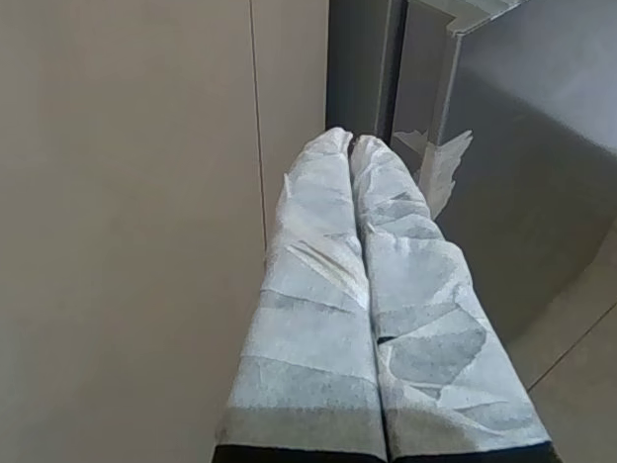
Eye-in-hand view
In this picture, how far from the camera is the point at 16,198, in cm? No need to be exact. Around 36 cm
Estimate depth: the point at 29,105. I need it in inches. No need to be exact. Around 13 in
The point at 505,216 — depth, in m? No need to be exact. Around 0.67 m
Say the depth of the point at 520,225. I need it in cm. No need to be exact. Around 73 cm
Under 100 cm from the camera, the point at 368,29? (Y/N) Y
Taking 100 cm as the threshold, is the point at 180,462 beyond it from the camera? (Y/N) N
